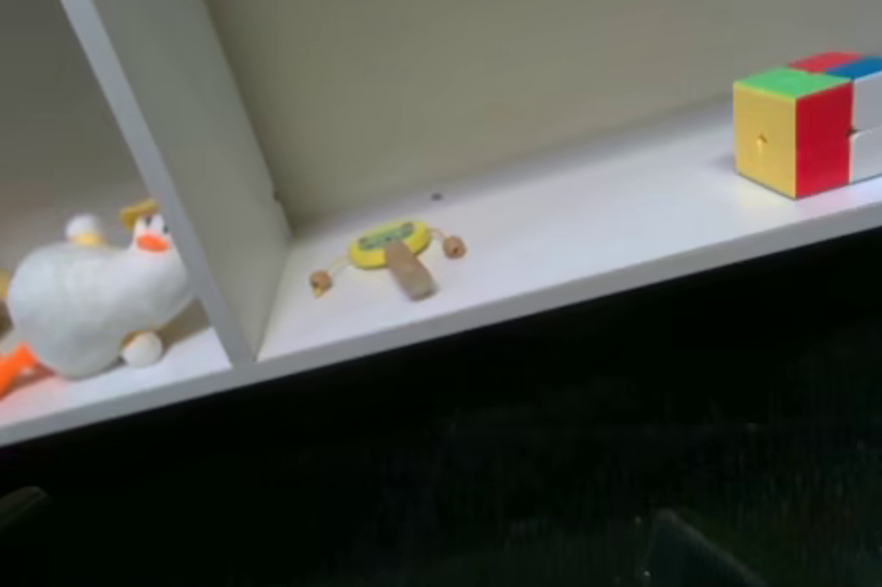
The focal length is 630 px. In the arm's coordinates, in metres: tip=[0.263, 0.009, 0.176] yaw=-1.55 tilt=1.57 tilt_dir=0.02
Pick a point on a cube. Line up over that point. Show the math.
Cube: at (817, 124)
Where the gripper would land: below the picture
Gap right in the picture ≈ 0.195 m
Gap up in the picture ≈ 0.220 m
Picture right, in the arm's axes = (cos(yaw), sin(yaw)) = (cos(-1.55), sin(-1.55)) = (0.021, -1.000)
Picture up, in the arm's axes = (-sin(yaw), cos(yaw)) = (1.000, 0.021)
Move = gap right × picture right + gap up × picture up = 0.195 × (0.021, -1.000) + 0.220 × (1.000, 0.021) = (0.224, -0.190) m
Goal = tip + move = (0.263, 0.009) + (0.224, -0.190) = (0.487, -0.181) m
Length of the move = √(0.224² + (-0.190)²) = 0.294 m
Lined up already (within 0.02 m)? 0.294 ≥ 0.02, so no
